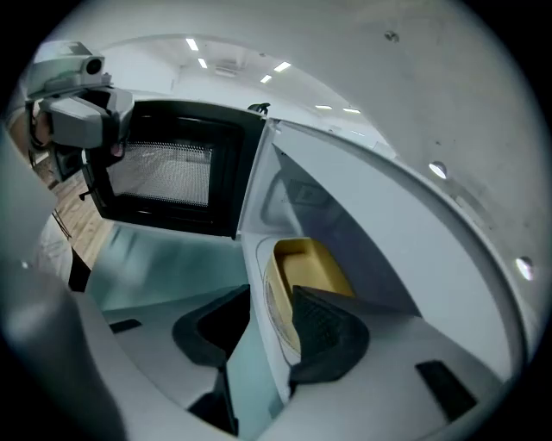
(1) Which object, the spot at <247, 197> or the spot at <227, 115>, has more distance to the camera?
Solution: spot at <247, 197>
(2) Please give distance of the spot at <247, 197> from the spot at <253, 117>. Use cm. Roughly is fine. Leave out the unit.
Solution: 12
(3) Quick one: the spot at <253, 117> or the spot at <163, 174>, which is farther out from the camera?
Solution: spot at <163, 174>
